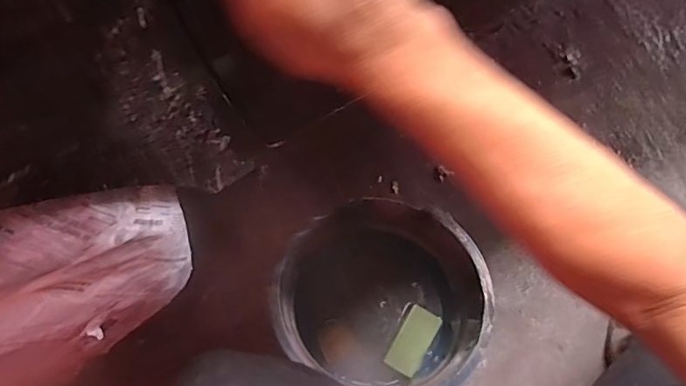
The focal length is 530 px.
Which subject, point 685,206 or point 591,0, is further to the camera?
point 591,0

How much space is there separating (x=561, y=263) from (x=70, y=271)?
456mm

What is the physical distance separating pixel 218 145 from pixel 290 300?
0.27 metres

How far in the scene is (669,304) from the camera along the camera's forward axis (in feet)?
0.95

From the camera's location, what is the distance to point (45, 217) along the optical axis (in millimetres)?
427

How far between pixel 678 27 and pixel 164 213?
3.436ft

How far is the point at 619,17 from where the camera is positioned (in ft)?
3.56

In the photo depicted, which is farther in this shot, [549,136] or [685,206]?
[685,206]

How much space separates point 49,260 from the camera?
0.46m

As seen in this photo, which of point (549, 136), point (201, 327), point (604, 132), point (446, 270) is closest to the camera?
point (549, 136)

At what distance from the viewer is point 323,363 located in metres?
0.74

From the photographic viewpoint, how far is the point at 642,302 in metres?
0.30

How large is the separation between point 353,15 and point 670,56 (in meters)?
1.01

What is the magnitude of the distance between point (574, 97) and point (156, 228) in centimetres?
81.7

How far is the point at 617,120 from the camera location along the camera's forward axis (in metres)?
1.00

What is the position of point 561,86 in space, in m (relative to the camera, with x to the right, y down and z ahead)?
(0.419, -0.200, 1.030)

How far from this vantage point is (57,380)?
74.8 centimetres

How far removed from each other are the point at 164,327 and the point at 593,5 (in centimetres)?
101.5

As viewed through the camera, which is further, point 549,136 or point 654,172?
point 654,172

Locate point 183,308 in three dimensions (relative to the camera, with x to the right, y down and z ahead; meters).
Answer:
(-0.262, 0.193, 0.867)

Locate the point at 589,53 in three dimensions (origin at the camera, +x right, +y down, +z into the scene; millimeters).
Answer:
(480, -266, 1052)

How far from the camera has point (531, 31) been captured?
1.06 m

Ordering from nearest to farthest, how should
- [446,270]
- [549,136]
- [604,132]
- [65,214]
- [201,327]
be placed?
[549,136] → [65,214] → [446,270] → [201,327] → [604,132]
